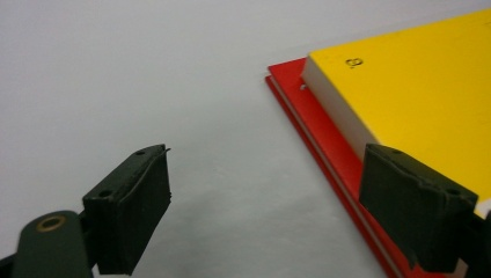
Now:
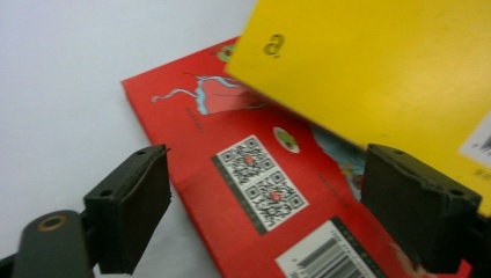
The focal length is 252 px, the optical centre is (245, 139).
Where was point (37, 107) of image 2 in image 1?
[187, 79]
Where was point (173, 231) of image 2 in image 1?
[324, 210]
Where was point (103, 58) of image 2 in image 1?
[240, 44]
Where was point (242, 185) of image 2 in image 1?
hidden
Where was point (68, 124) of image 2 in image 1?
[216, 98]
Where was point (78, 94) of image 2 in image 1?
[221, 73]
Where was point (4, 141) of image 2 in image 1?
[163, 104]
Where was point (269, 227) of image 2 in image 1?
hidden
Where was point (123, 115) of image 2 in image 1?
[264, 97]
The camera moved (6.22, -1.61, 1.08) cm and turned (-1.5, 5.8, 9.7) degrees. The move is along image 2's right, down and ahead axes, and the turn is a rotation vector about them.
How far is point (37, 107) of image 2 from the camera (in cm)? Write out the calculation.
In image 1: (187, 79)
Lens distortion: small
With the camera's turn undone = (187, 79) rotated by (1.5, -5.8, -9.7) degrees = (149, 83)
Shift in x = 149 - 37 = 112 px
Pixels from centre = 149 - 245 = -96 px
Depth = (focal length × move right - pixels from centre × move ahead) / shift = (252 × 6.22 - (-96) × 1.08) / 112 = (1567.44 - (-103.68)) / 112 = 1671.12 / 112 = 14.9 cm
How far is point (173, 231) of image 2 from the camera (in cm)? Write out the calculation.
In image 1: (324, 210)
Lens distortion: small
With the camera's turn undone = (324, 210) rotated by (1.5, -5.8, -9.7) degrees = (306, 189)
Shift in x = 306 - 173 = 133 px
Pixels from centre = 306 - 245 = 61 px
Depth = (focal length × move right - pixels from centre × move ahead) / shift = (252 × 6.22 - 61 × 1.08) / 133 = (1567.44 - 65.88) / 133 = 1501.56 / 133 = 11.3 cm
